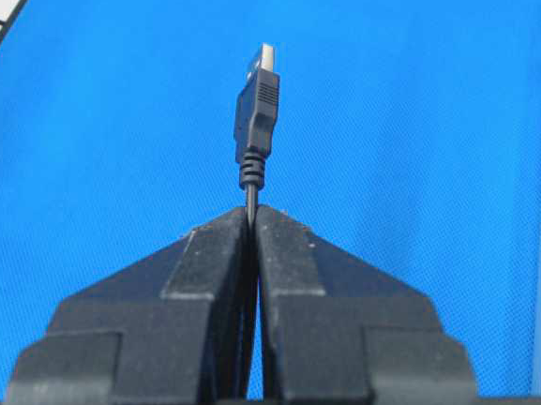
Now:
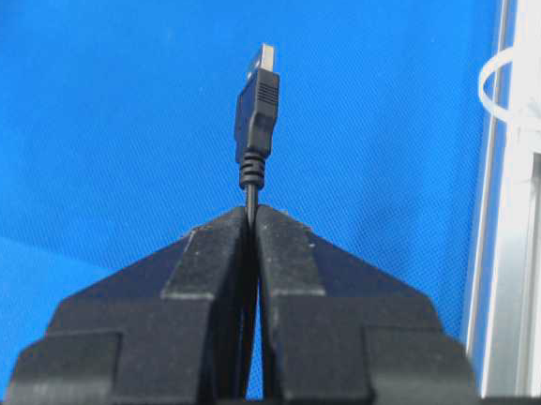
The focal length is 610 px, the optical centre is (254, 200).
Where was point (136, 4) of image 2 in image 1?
[129, 203]
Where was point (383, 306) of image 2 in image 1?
on the gripper
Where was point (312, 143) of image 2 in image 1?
hidden
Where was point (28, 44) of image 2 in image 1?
[1, 254]
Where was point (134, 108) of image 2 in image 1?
hidden
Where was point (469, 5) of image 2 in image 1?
[513, 213]
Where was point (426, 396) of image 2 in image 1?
on the gripper
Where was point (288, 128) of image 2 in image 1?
hidden
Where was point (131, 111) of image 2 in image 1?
hidden
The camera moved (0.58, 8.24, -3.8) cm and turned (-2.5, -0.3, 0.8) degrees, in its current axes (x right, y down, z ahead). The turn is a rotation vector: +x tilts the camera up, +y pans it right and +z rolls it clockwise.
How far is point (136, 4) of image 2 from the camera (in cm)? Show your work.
In image 1: (129, 203)
Lens distortion: small
Corrected for the turn = (129, 203) rotated by (2.5, 0.3, -0.8) degrees = (132, 178)
Parallax in y = 178 - 4 = 174 px
Pixels from centre = 178 - 200 = -22 px
Depth = (focal length * move down - pixels from centre * move ahead) / parallax = (610 * 8.24 - (-22) * (-3.8)) / 174 = (5026.4 - 83.6) / 174 = 4942.8 / 174 = 28.4 cm
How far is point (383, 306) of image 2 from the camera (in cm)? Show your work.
In image 1: it moves with the camera, so can't triangulate
Depth ≈ 8.8 cm
